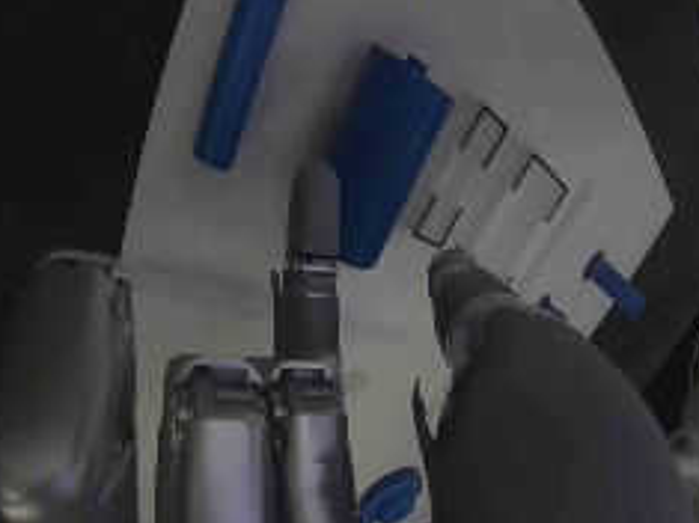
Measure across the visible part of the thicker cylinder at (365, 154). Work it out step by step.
Physical span ≈ 3.1 cm
Opposite edges: (331, 138), (414, 177)
Span in the image = √((414 − 331)² + (177 − 138)²) = 92 px
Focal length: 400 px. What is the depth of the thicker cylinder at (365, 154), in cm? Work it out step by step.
Depth = focal length × physical span ÷ span in the image = 400 × 3.1 ÷ 92 = 13.5 cm
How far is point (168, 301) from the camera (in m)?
0.16
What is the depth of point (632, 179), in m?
0.24
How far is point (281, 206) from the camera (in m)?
0.16
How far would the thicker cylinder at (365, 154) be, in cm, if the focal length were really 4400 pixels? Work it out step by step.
Depth = focal length × physical span ÷ span in the image = 4400 × 3.1 ÷ 92 = 148.3 cm
